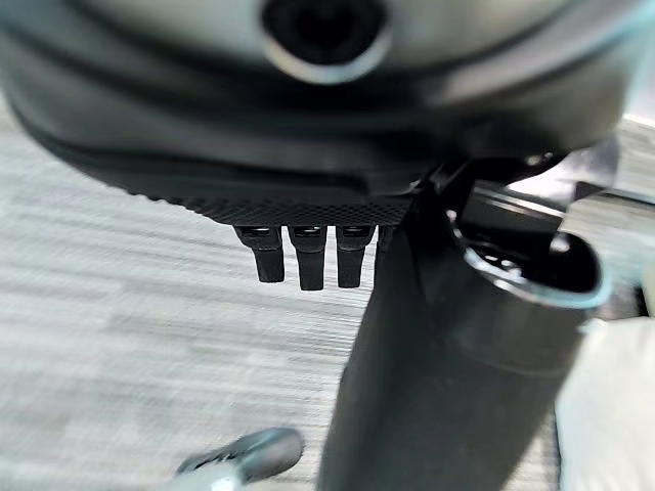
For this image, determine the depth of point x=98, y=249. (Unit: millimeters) 579 millimeters
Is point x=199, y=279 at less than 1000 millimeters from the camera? yes
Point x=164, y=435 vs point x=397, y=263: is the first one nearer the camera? no
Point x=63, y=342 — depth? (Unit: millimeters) 531 millimeters
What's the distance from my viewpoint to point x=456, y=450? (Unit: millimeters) 71 millimeters
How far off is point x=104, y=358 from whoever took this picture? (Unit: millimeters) 534 millimeters
